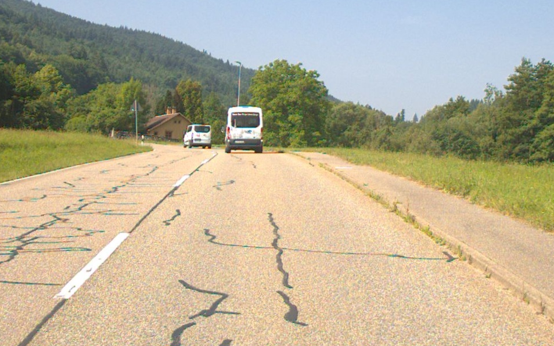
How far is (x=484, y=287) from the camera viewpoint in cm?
829

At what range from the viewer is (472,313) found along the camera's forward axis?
7.26m

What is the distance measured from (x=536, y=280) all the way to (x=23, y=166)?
2010cm

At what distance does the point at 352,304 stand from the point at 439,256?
276 centimetres

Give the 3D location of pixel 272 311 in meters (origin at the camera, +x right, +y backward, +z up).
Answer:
(-0.04, -7.25, -1.01)

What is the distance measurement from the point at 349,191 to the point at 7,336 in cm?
1208

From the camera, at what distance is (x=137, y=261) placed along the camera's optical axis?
9.32 metres

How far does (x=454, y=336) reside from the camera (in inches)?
257

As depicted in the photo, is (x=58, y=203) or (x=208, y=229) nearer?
(x=208, y=229)

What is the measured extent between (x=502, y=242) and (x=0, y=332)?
5904 millimetres

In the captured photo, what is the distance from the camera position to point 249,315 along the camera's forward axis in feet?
22.8

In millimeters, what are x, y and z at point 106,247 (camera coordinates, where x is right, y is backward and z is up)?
(-1856, -10281, -768)

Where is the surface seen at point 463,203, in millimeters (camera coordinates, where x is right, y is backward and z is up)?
(2966, -15031, -458)

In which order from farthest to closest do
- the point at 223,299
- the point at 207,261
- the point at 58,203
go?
the point at 58,203 → the point at 207,261 → the point at 223,299

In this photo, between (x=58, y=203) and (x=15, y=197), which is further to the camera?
(x=15, y=197)

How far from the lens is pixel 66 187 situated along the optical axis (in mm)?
19367

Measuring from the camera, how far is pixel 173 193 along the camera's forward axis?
1772cm

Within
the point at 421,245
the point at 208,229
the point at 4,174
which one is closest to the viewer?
the point at 421,245

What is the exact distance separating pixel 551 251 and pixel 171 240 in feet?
13.9

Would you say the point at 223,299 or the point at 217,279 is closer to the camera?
the point at 223,299

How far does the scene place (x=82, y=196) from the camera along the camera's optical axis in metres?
16.9

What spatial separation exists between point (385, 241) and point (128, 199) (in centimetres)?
641

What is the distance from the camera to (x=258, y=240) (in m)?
11.1
